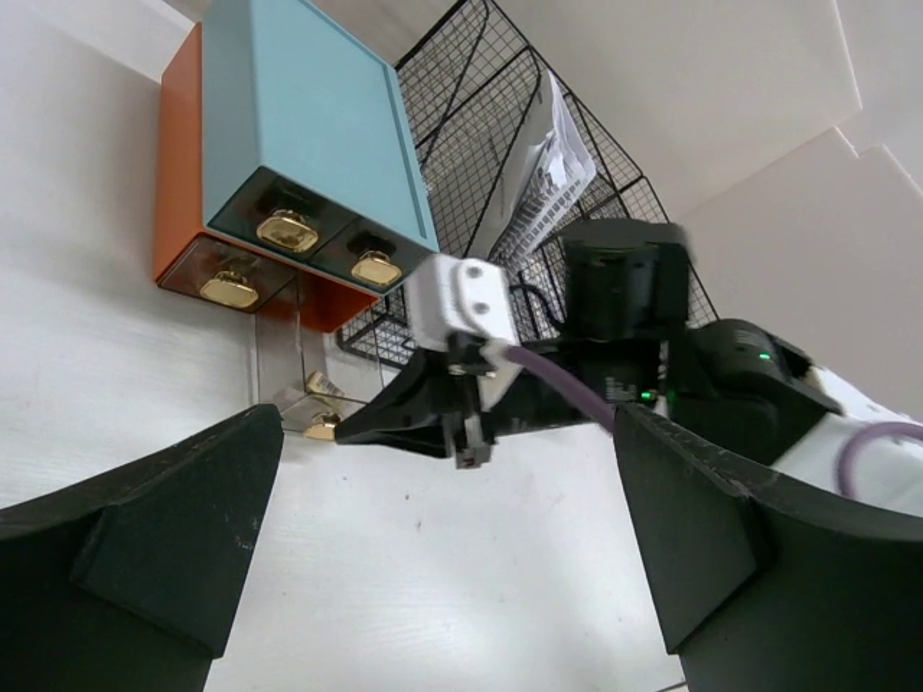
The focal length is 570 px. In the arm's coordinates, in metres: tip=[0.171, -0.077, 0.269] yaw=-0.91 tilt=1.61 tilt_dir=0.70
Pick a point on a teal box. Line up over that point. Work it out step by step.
Teal box: at (312, 180)
Going straight down, the gripper lands at: (69, 627)
Error right in the picture ~ -0.009 m (measured in the arm's xy plane; from this camera angle, the point appears right of the landing spot)
Error up in the picture ~ 0.243 m
Picture right, in the arm's axes = (cos(yaw), sin(yaw)) = (cos(-0.91), sin(-0.91)) = (0.614, -0.790)
Picture up, in the arm's axes = (-sin(yaw), cos(yaw)) = (0.790, 0.614)
Move = error right * picture right + error up * picture up = -0.009 * (0.614, -0.790) + 0.243 * (0.790, 0.614) = (0.186, 0.156) m
New position = tip + move = (0.171, -0.077) + (0.186, 0.156) = (0.357, 0.079) m
Length of the move = sqrt(0.186**2 + 0.156**2) = 0.243 m
Lined up to begin with (within 0.02 m)? 0.243 >= 0.02, so no
